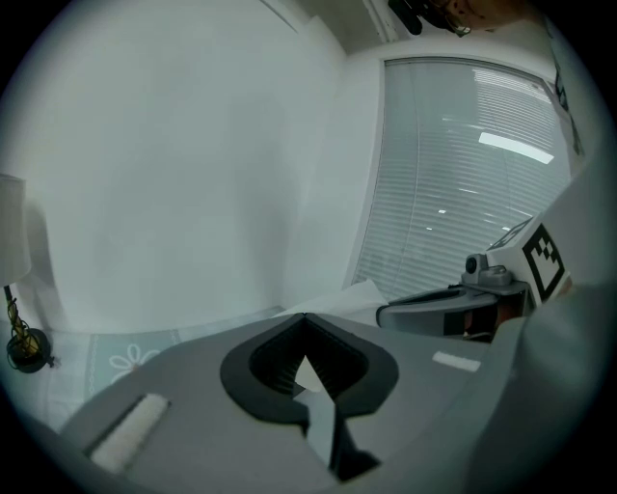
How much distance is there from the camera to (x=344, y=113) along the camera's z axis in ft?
1.99

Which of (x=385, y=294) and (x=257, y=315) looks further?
(x=257, y=315)

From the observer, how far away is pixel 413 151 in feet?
1.50

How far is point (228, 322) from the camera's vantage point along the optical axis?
0.47m

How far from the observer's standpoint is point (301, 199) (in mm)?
666

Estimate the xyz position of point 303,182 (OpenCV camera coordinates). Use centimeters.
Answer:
(-2.4, -29.5, 64.7)

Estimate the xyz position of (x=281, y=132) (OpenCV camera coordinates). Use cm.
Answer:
(-10.4, -44.5, 48.2)

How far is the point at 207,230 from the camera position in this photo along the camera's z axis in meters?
0.38

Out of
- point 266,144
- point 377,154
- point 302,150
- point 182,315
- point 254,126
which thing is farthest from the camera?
point 302,150

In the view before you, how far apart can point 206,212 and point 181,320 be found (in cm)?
35.1

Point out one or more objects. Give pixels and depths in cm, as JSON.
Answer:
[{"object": "tissue", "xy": [307, 374], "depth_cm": 26.4}]

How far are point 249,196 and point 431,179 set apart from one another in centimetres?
66.8

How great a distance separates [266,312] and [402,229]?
0.68 m

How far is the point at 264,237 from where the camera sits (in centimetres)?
55.8

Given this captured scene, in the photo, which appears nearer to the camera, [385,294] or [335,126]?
[385,294]

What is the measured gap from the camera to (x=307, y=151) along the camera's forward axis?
24.05 inches

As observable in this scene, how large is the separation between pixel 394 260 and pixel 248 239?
0.54 m

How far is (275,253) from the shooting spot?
2.038ft
